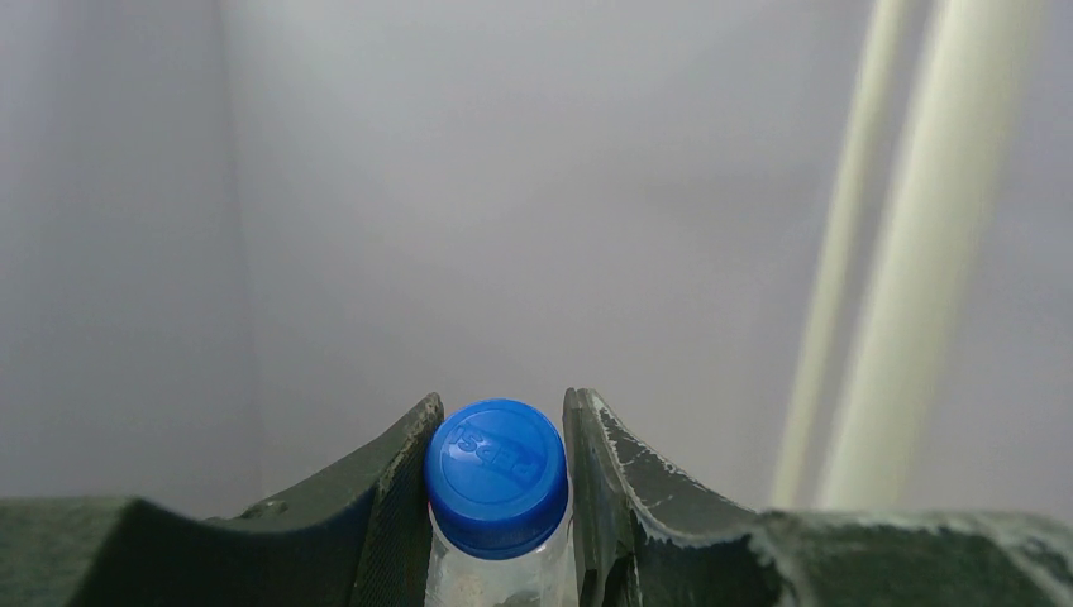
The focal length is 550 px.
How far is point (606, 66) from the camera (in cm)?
54.8
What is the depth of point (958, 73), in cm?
46.1
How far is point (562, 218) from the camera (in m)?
0.598
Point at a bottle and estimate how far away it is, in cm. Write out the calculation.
Location: (501, 559)
Opposite edges: (431, 504), (570, 502)
Apparent span = √((570 - 431)² + (504 - 502)²) = 139 px
Actual span ≈ 2.7 cm
Distance = focal length · actual span / apparent span = 550 · 2.7 / 139 = 10.7 cm
